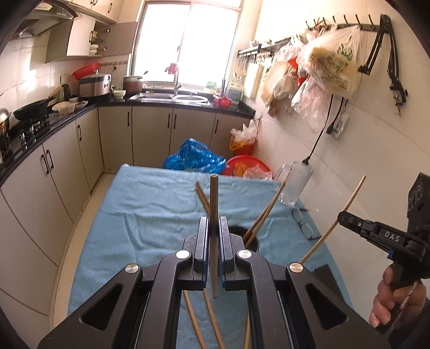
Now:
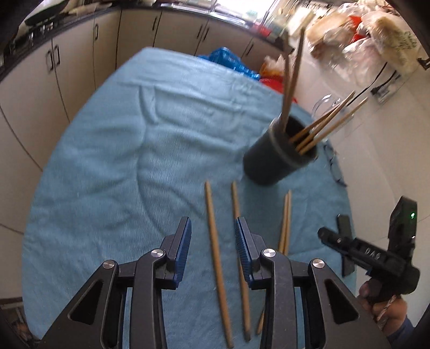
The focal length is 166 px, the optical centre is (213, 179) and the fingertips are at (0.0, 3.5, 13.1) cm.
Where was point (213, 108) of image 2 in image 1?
[181, 224]
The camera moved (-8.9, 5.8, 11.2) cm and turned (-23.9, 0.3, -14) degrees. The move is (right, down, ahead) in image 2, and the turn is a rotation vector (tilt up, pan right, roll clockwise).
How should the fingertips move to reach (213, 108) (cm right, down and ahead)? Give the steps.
Match in image 1: (181, 224)
Lens distortion: too large to triangulate
Estimated depth ≈ 30.8 cm
Right of the camera ≈ -0.1 cm
Down from the camera ≈ -14.0 cm
Offset = (right, down, depth) − fingertips = (-0.1, -14.0, 30.8) − (0.0, 3.5, 13.1) = (-0.1, -17.5, 17.7) cm
If I closed now, would that point be between the fingertips? no
